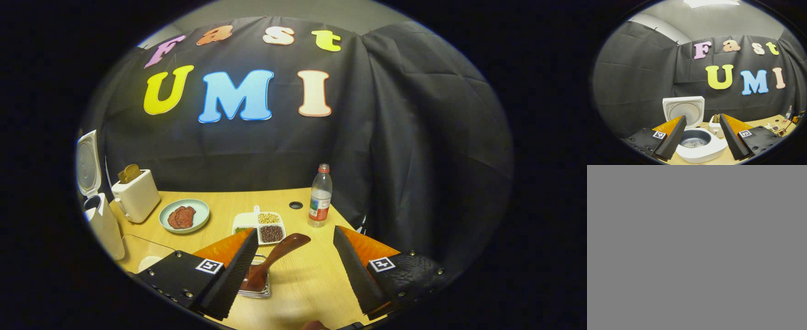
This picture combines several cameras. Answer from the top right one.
Operator: what is distance of pixel x=717, y=28 to the camera
1. 1.893 meters 2. 0.938 meters
Robot: 1
Operator: Tell me which of pixel x=690, y=121 and pixel x=713, y=29 sits nearer to the lens.
1. pixel x=713, y=29 2. pixel x=690, y=121
Robot: 2
Operator: What's the 3D distance pixel x=643, y=109 to pixel x=717, y=28?
1. 1.127 meters 2. 0.676 meters 3. 3.129 meters 4. 1.878 meters
Robot: 3
Operator: Can you measure pixel x=713, y=29 to pixel x=690, y=121?
1. 3.019 meters 2. 1.007 meters 3. 0.581 meters 4. 1.743 meters
Robot: 1
Operator: What depth would a depth sensor at the camera report for pixel x=747, y=108?
1. 0.658 meters 2. 0.322 meters
Robot: 1
Operator: distance from camera to pixel x=674, y=50?
1. 2.900 meters 2. 1.258 meters 3. 4.404 meters 4. 1.910 meters
Robot: 2
Operator: Work out how far pixel x=710, y=56 is from the camera's viewpoint.
1. 2.116 meters 2. 0.964 meters
Robot: 2
Operator: how far pixel x=674, y=50 from pixel x=747, y=108
1. 0.742 meters 2. 3.409 meters 3. 7.309 meters 4. 1.590 meters
Robot: 4
